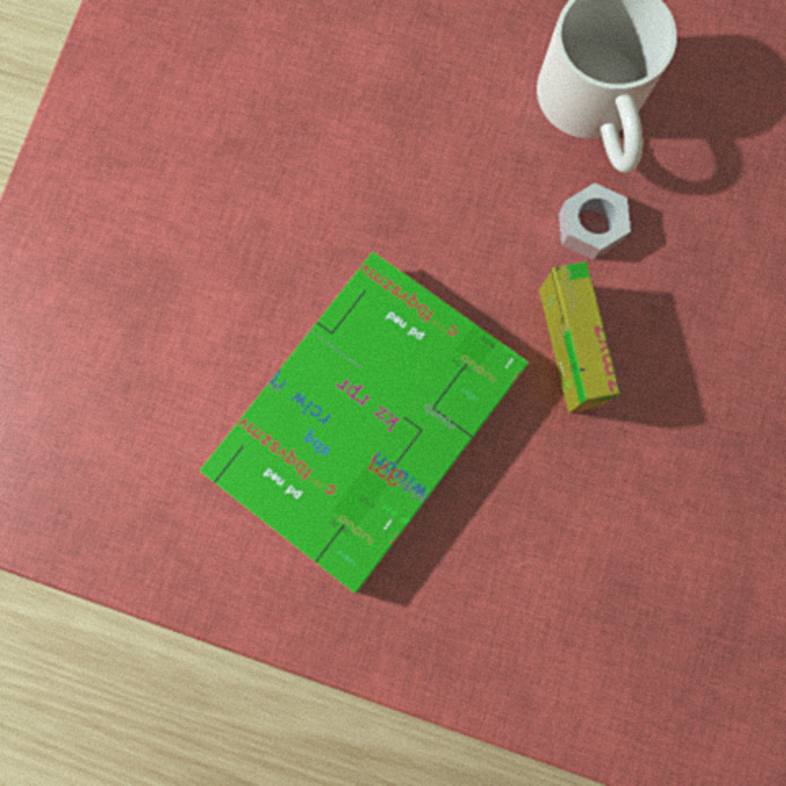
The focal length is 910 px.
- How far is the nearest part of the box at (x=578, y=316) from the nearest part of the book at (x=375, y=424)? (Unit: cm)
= 2.2
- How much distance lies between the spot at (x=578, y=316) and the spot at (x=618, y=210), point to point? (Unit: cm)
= 8.8
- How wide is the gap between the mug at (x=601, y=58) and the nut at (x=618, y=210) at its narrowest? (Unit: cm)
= 1.3
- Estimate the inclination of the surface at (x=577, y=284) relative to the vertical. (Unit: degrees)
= 90
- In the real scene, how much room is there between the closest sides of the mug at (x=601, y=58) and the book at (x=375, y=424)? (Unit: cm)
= 13.3
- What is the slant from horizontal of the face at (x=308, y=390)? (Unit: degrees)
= 0
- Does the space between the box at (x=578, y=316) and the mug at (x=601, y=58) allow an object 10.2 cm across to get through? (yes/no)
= No.
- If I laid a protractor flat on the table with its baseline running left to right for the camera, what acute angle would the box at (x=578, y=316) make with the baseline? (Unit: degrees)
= 79
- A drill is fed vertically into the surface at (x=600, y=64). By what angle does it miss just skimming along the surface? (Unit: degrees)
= 90
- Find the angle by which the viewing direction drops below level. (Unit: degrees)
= 79
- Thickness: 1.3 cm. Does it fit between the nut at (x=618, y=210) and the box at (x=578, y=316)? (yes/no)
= Yes.
